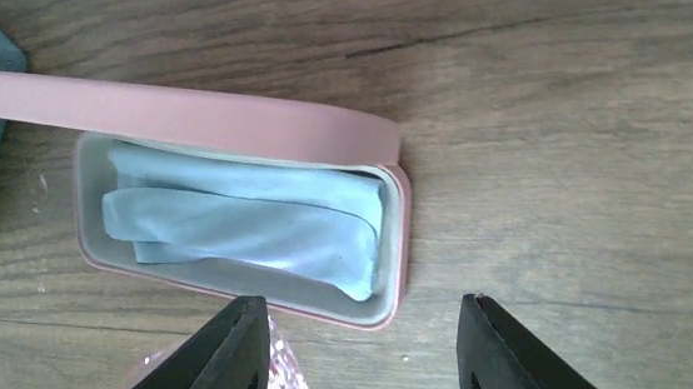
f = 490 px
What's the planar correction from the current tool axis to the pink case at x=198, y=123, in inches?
Left by 1.7 inches; up by 1.0 inches.
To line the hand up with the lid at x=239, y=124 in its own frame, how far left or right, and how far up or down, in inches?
Left by 1.2 inches; up by 1.0 inches.
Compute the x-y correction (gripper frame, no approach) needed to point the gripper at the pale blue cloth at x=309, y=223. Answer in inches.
Left by 0.9 inches; down by 1.7 inches.
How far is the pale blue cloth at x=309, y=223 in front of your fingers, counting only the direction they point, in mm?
98 millimeters.
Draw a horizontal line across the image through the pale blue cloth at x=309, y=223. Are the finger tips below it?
Yes.
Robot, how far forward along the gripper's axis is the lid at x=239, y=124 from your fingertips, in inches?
1.6 inches.
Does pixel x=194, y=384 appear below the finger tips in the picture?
Yes.
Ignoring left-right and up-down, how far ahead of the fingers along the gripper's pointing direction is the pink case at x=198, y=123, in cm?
4.4 centimeters.
